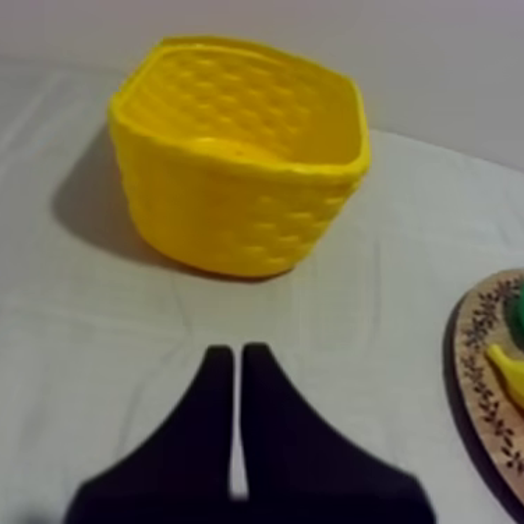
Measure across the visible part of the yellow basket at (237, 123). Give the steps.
Physical size ≈ 17.5 cm
Opposite edges: (109, 115), (348, 197)
Apparent size = sqrt((348 - 109)^2 + (197 - 115)^2) = 253 px
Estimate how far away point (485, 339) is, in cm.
40.3
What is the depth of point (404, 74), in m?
0.641
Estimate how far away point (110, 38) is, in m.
0.644
